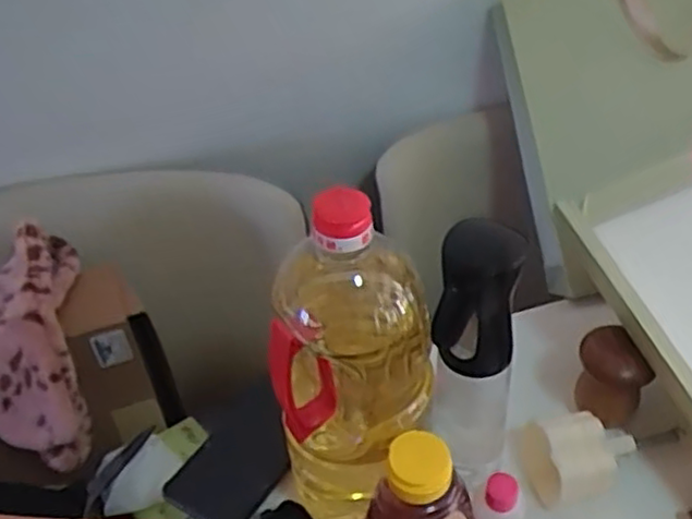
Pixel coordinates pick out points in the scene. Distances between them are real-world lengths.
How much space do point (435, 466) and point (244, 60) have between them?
22.52 inches

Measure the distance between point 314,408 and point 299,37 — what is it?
0.453m

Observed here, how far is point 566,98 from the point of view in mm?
749

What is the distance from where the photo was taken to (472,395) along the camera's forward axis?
1.838 feet

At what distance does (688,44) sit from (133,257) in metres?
0.680

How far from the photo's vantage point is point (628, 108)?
76.2 centimetres

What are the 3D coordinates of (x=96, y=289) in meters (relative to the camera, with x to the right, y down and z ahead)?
(-0.244, 0.029, 0.738)

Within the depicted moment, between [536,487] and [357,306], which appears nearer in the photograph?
[357,306]

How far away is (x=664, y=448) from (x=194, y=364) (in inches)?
23.51

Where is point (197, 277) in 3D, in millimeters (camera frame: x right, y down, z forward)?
(-183, 22, 929)

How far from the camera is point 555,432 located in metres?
0.567

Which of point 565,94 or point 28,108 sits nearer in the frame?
point 565,94

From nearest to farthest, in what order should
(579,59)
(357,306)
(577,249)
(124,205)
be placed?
(357,306) → (577,249) → (579,59) → (124,205)

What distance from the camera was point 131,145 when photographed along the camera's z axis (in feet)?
3.547

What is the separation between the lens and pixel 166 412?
30.44 inches

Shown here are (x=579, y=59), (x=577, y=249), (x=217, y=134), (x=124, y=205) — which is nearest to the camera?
(x=577, y=249)

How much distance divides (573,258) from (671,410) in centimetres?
15.9

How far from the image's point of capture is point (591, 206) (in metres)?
0.663

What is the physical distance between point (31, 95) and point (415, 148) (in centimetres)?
54.0

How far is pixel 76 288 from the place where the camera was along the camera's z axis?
74.2cm

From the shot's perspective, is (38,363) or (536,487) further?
(38,363)

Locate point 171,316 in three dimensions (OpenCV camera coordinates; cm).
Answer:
(-22.4, 7.4, 96.5)

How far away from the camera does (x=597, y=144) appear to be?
0.777 m
